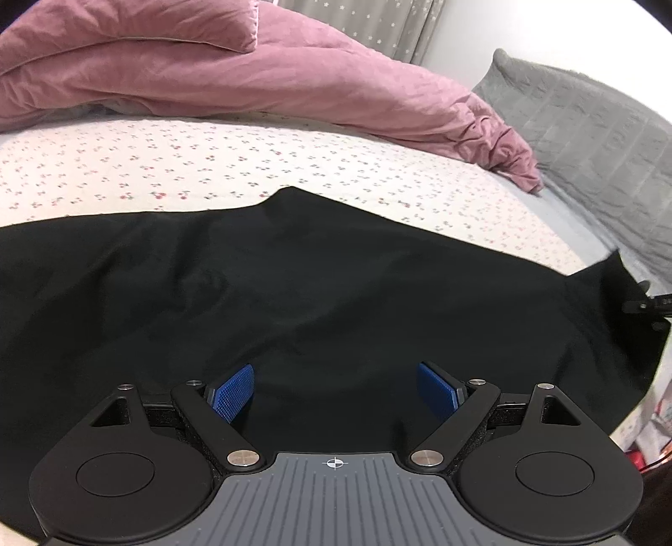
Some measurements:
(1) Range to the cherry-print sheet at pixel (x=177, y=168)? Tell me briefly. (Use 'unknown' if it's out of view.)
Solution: About 327 mm.
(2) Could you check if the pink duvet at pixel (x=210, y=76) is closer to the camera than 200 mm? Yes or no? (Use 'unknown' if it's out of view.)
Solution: No
